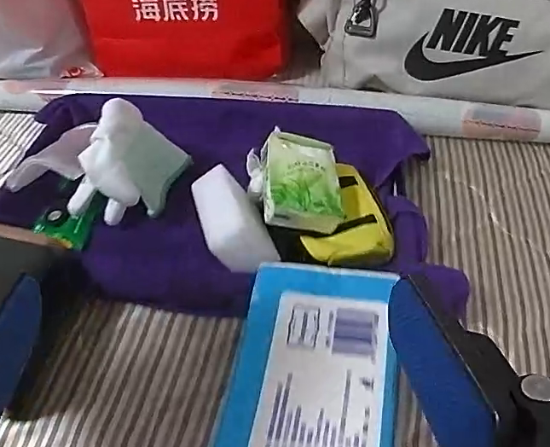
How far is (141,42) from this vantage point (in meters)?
0.55

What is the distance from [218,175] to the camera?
38.6 cm

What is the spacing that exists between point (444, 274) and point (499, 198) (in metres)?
0.15

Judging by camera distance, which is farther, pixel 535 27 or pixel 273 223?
pixel 535 27

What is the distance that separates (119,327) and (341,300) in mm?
161

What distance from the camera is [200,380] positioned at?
0.34m

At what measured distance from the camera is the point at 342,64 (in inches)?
20.35

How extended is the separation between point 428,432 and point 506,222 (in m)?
0.20

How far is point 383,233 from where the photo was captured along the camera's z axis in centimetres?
37.4

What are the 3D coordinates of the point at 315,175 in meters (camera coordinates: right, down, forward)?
(0.030, -0.035, 0.381)

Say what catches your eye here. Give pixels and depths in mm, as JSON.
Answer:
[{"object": "purple cloth", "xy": [171, 267], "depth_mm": 350}, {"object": "white sponge block", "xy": [231, 220], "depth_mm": 345}, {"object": "green tissue pack", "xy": [299, 190], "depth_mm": 370}, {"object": "blue box", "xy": [312, 403], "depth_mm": 261}, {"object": "yellow pouch", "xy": [346, 237], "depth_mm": 375}]

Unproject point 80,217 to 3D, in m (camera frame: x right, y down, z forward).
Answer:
(-0.160, -0.002, 0.415)

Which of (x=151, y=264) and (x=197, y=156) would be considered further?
(x=197, y=156)

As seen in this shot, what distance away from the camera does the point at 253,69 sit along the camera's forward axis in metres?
0.56

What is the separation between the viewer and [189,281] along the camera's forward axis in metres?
0.35

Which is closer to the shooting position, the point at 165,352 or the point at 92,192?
the point at 165,352

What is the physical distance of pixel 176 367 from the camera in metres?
0.34

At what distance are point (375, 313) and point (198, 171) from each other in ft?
0.77
